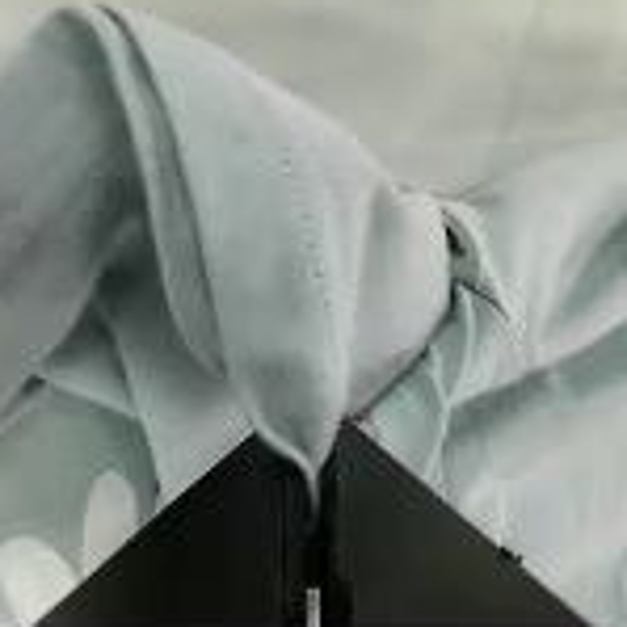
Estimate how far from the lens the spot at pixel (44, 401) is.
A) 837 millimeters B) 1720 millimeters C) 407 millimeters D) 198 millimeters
D) 198 millimeters
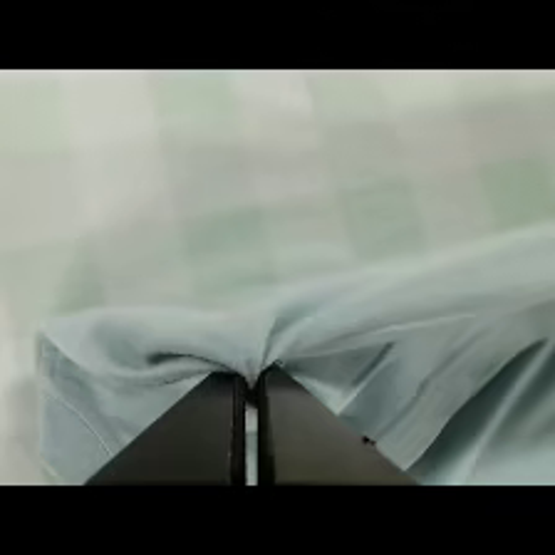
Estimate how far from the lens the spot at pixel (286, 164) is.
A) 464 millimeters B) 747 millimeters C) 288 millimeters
C) 288 millimeters
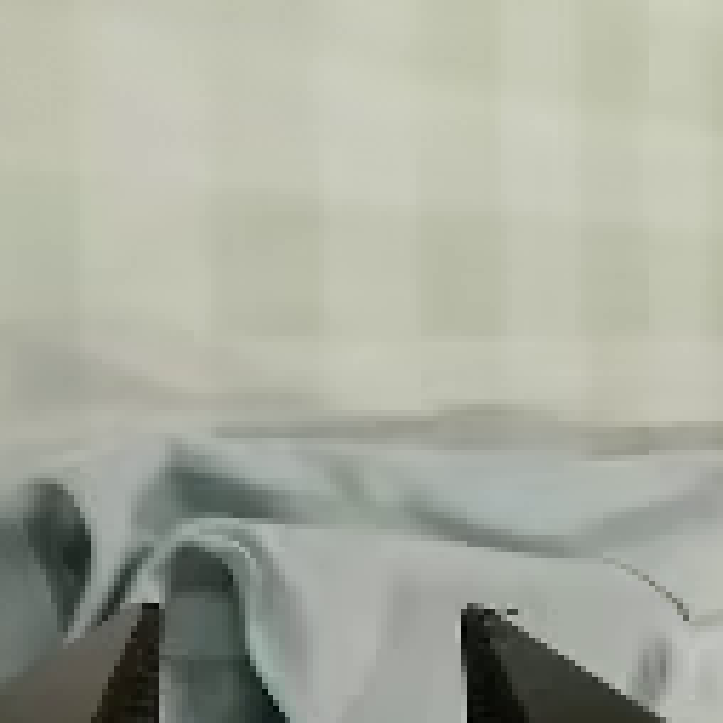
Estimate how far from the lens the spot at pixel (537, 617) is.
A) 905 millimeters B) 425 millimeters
B) 425 millimeters
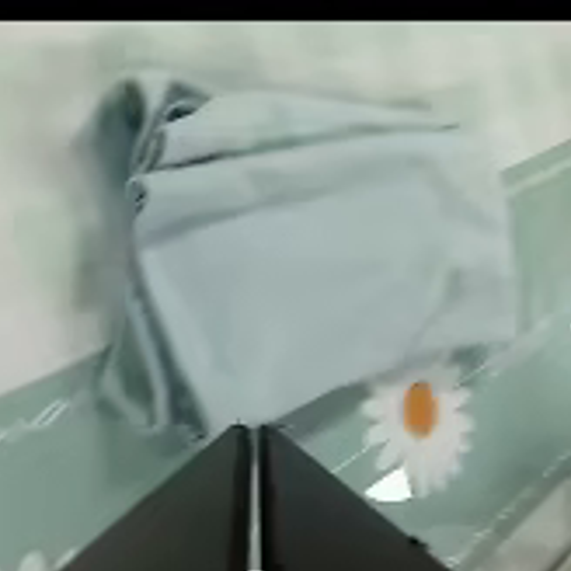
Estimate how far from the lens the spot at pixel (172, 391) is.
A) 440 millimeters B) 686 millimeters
A) 440 millimeters
